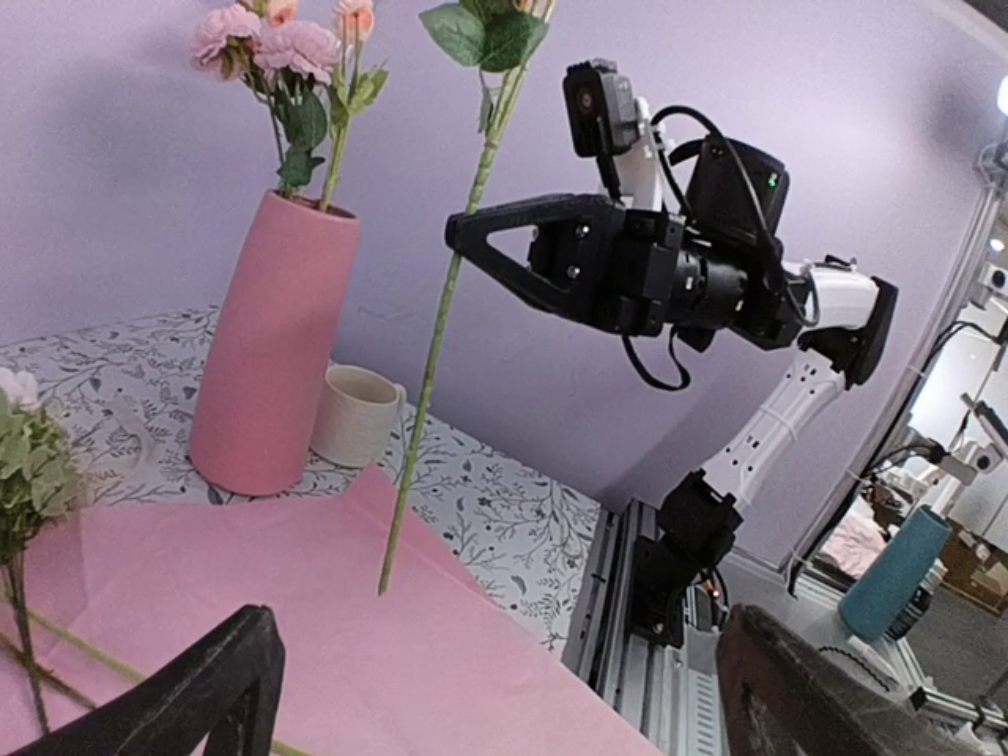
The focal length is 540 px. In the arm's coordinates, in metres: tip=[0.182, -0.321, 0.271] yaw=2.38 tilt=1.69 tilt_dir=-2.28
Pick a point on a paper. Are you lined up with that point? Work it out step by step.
Paper: pixel (421, 670)
Going straight down, the gripper lands: below the image
Error right in the image ≈ 0.046 m
Error up in the image ≈ 0.207 m
Image right, in the arm's axes = (cos(yaw), sin(yaw)) = (cos(2.38), sin(2.38)) = (-0.724, 0.690)
Image up, in the arm's axes = (-sin(yaw), cos(yaw)) = (-0.690, -0.724)
Move = error right × image right + error up × image up = 0.046 × (-0.724, 0.690) + 0.207 × (-0.690, -0.724) = (-0.176, -0.118) m
Target = tip + move = (0.182, -0.321) + (-0.176, -0.118) = (0.006, -0.439) m
Length of the move = √((-0.176)² + (-0.118)²) = 0.212 m
Lined up (within 0.02 m)? 0.212 ≥ 0.02, so no
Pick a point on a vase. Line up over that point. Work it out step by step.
Vase: pixel (268, 361)
Going straight down, the gripper lands: below the image
Error right in the image ≈ -0.159 m
Error up in the image ≈ 0.328 m
Image right, in the arm's axes = (cos(yaw), sin(yaw)) = (cos(2.38), sin(2.38)) = (-0.724, 0.690)
Image up, in the arm's axes = (-sin(yaw), cos(yaw)) = (-0.690, -0.724)
Move = error right × image right + error up × image up = -0.159 × (-0.724, 0.690) + 0.328 × (-0.690, -0.724) = (-0.111, -0.347) m
Target = tip + move = (0.182, -0.321) + (-0.111, -0.347) = (0.071, -0.668) m
Length of the move = √((-0.111)² + (-0.347)²) = 0.364 m
Lined up before the move (within 0.02 m)? 0.364 ≥ 0.02, so no
